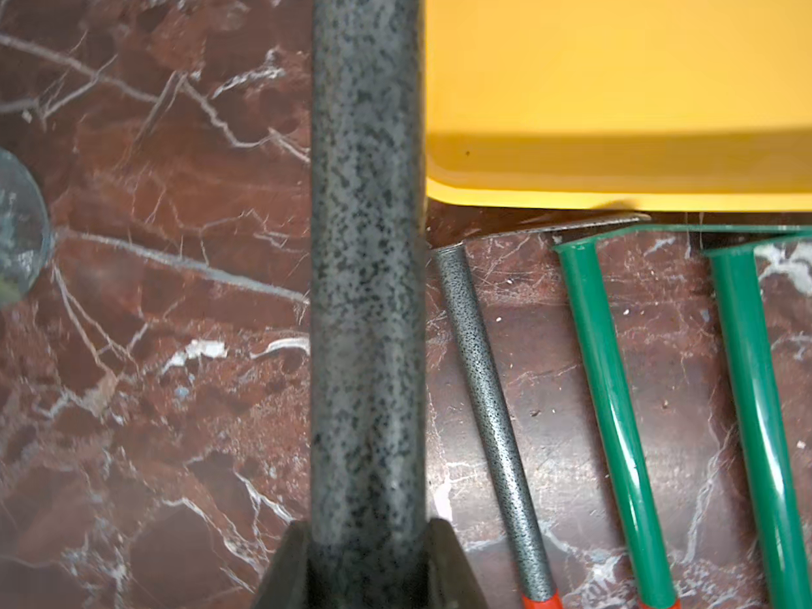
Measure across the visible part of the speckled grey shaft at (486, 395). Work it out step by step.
Physical size ≈ 23.0 cm
Edge pixels: (447, 247), (541, 600)
Size in the image = √((541 - 447)² + (600 - 247)²) = 365 px
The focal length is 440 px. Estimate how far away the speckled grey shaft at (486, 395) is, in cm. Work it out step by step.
Depth = focal length · physical size / size in the image = 440 · 23.0 / 365 = 27.7 cm
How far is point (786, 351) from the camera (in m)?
0.292
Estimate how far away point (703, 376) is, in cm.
29.9
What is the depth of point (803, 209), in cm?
22.0
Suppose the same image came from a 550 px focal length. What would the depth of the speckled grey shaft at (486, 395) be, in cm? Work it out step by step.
Depth = focal length · physical size / size in the image = 550 · 23.0 / 365 = 34.7 cm
